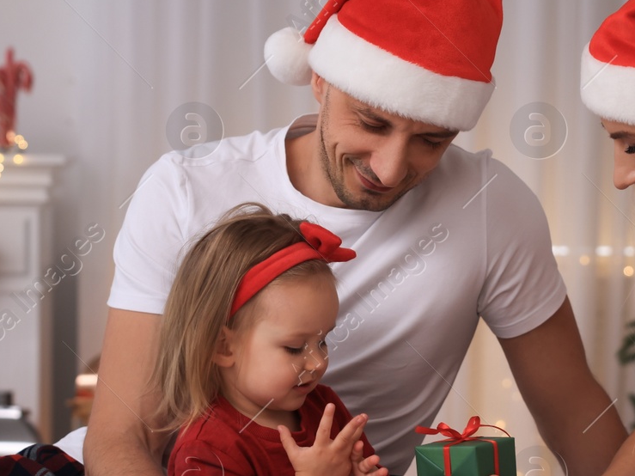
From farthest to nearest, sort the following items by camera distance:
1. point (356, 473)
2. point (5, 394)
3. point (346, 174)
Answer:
point (5, 394)
point (346, 174)
point (356, 473)

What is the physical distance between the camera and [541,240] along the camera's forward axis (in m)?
1.82

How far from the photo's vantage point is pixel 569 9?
355 cm

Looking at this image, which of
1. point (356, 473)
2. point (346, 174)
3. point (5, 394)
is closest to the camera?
point (356, 473)

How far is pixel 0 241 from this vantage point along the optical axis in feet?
10.8

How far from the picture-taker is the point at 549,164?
11.7 feet

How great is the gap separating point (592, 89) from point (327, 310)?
0.46 m

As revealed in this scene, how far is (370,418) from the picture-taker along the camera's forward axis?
1776 millimetres

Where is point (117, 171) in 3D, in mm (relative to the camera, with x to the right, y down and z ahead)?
(-628, -207, 3515)

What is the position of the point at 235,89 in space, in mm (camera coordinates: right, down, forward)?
(-257, -468, 3543)

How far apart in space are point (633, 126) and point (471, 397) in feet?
7.17

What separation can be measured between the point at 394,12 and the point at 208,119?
6.40 feet

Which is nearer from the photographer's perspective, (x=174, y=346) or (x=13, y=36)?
(x=174, y=346)

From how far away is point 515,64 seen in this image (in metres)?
3.55

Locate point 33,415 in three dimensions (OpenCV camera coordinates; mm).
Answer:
(-849, 532, 3305)

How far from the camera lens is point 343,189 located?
67.3 inches

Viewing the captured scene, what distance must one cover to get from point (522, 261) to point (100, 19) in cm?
221

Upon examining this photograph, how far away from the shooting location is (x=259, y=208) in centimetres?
168

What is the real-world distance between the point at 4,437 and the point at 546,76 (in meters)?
1.98

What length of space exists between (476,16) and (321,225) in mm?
403

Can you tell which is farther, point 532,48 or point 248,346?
point 532,48

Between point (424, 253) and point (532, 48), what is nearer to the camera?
point (424, 253)

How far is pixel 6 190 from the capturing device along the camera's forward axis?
3.29 meters
